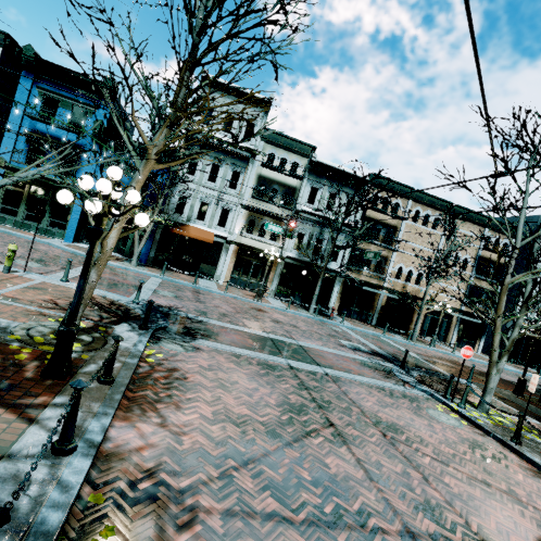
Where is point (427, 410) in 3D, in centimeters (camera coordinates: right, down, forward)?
(480, 425, 1076)

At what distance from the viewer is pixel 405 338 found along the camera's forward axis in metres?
26.6

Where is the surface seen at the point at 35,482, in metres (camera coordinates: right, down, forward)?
(-2.47, 2.22, 3.71)

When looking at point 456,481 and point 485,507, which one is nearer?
point 485,507

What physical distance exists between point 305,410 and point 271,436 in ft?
5.98

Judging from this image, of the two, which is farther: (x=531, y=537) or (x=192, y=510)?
(x=531, y=537)

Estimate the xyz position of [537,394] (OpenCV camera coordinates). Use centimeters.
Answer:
(1494, 692, 1969)

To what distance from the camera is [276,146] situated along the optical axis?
2631 cm

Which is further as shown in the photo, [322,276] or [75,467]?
[322,276]

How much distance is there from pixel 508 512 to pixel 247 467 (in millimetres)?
4858

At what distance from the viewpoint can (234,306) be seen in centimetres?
1886

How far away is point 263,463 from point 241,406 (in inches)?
70.6

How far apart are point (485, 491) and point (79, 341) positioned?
345 inches

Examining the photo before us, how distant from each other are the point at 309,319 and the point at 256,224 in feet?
28.7

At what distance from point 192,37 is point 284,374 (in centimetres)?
865

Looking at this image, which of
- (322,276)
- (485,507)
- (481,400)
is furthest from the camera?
(322,276)

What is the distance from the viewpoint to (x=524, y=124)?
11.7 metres

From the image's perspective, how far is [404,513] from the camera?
5341 mm

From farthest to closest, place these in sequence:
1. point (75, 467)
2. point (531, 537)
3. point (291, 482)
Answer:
point (531, 537) > point (291, 482) > point (75, 467)

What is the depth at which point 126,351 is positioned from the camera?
794 centimetres

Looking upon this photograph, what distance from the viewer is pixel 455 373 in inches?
742

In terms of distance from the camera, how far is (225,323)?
14.3m

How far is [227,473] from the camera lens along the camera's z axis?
503 cm
